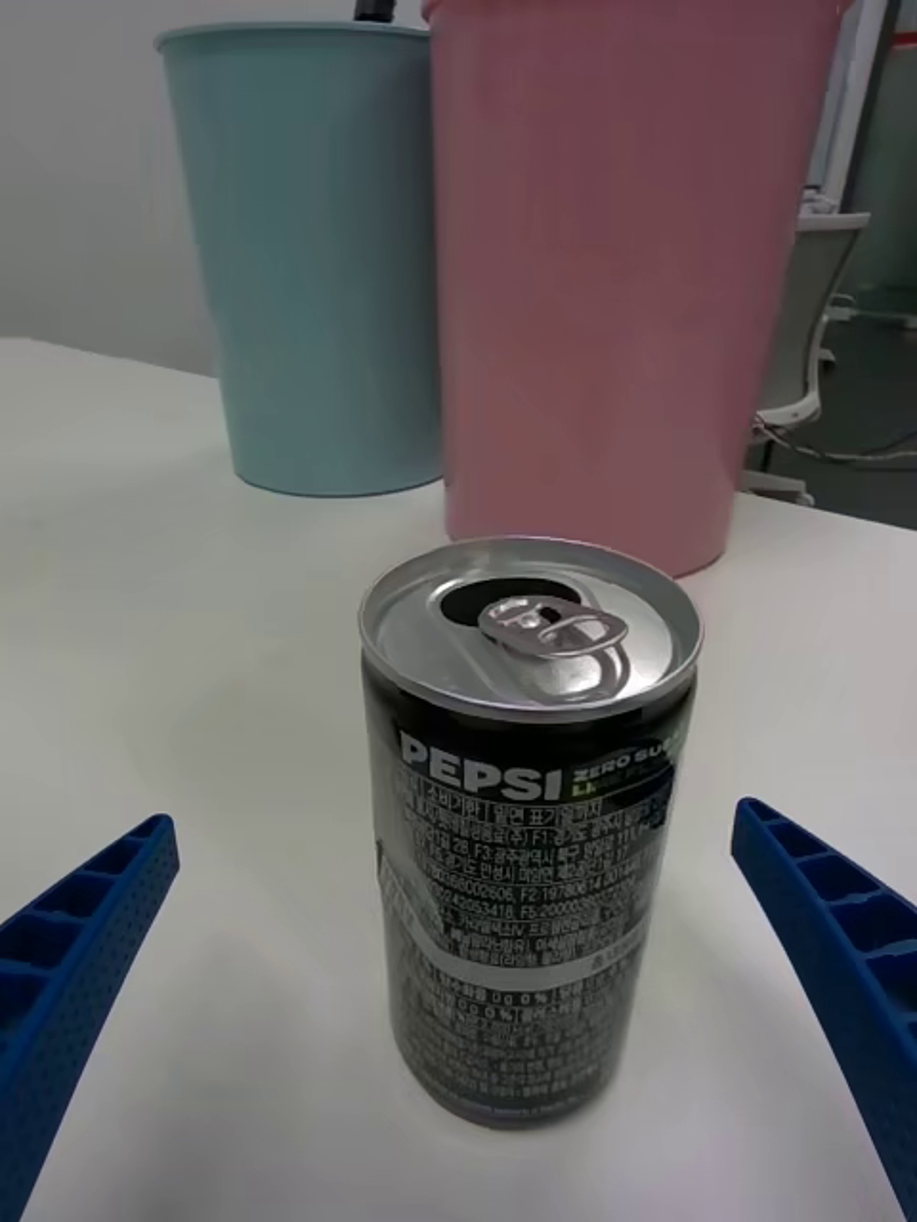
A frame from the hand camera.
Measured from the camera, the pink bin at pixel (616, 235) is 10.5 inches away.
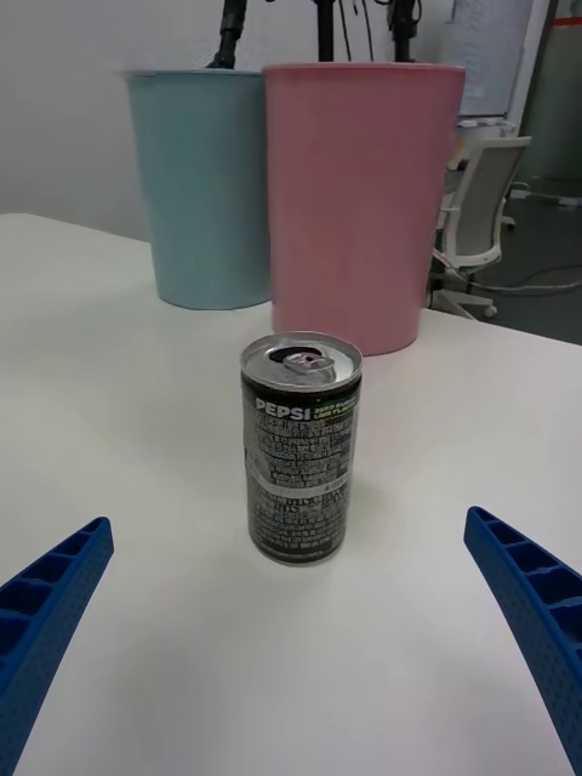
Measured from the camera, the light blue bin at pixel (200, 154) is 17.2 inches away.
